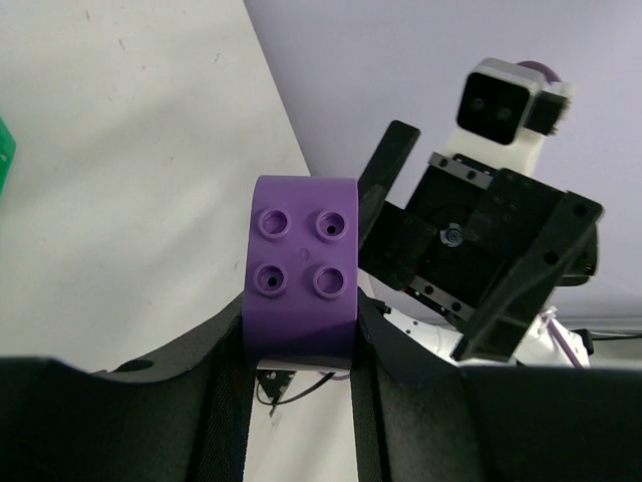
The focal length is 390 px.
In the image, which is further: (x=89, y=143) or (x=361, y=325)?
(x=89, y=143)

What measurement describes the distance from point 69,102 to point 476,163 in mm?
348

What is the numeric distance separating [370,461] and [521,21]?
610mm

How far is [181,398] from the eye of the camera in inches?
2.39

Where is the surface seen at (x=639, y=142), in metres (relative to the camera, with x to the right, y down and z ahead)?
(0.440, -0.140, 0.534)

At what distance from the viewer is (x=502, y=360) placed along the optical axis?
217 millimetres

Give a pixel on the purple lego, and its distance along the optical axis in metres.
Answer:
(303, 265), 0.110 metres

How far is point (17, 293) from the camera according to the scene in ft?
0.979

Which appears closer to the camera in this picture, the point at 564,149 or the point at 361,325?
the point at 361,325

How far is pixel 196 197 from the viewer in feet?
1.540

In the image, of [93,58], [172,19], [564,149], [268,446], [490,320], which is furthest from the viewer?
[564,149]

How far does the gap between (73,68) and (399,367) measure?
0.412 m

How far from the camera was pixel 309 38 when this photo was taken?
0.621 meters

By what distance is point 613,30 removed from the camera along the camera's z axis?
1.581 ft

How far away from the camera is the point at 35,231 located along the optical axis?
31.4cm

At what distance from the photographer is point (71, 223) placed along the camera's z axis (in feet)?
1.111

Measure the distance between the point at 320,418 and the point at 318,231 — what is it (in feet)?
2.076

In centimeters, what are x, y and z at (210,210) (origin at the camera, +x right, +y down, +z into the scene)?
(-13.6, -4.1, 48.7)
